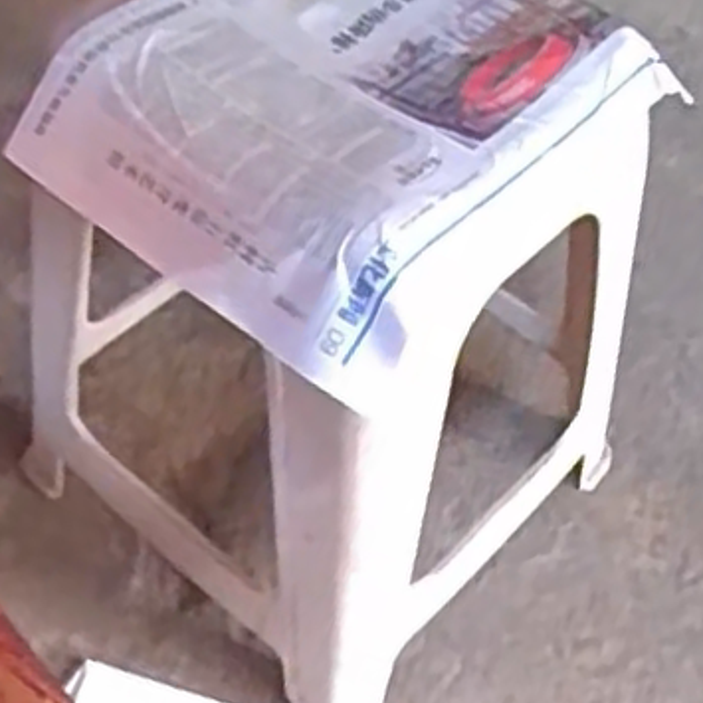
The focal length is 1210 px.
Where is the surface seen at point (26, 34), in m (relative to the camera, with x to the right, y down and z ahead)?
(-0.389, -0.381, 1.461)

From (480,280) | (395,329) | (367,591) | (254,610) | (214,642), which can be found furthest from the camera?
(214,642)

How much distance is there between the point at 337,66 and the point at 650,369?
1.855ft

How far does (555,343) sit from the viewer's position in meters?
1.024

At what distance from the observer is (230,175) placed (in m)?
0.639

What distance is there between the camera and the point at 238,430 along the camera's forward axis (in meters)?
1.073

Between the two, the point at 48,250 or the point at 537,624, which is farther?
the point at 537,624

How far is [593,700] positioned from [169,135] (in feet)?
1.844

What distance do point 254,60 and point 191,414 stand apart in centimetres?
45.5

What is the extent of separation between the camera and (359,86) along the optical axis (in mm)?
695

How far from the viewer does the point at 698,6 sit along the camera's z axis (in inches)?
59.62

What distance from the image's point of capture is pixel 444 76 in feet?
2.309

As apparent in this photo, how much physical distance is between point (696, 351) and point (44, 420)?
24.26 inches

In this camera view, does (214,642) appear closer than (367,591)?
No

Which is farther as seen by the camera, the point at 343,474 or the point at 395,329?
the point at 343,474

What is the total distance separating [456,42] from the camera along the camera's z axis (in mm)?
721

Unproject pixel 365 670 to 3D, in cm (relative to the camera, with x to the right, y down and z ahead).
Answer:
(1.0, 22.7, 87.5)

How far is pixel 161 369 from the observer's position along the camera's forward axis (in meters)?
1.125

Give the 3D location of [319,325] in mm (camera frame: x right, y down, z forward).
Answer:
(-16, -13, 617)

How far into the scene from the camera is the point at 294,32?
723 mm

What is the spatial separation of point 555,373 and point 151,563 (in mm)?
399

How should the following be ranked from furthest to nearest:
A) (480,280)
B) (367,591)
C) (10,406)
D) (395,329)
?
(10,406) → (367,591) → (480,280) → (395,329)

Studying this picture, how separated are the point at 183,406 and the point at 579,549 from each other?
1.216 feet
